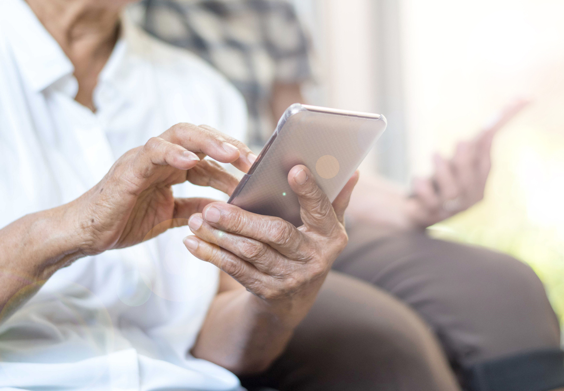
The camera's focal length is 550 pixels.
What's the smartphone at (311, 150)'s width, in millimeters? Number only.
73
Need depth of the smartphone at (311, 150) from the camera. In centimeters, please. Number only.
41
